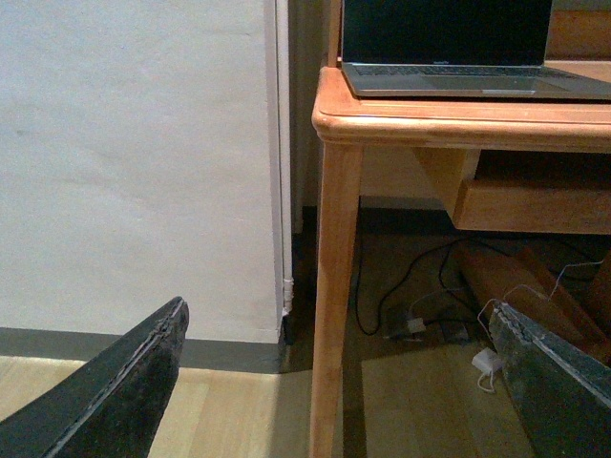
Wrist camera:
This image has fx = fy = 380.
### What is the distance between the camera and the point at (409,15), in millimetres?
Roughly 538 mm.

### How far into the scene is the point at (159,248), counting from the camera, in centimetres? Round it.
Roughly 80 cm.

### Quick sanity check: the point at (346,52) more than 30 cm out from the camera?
Yes.

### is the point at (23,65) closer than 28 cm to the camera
No.

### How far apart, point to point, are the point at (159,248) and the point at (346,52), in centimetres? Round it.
Roughly 53 cm.

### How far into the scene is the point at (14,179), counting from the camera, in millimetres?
Roughly 730 mm.

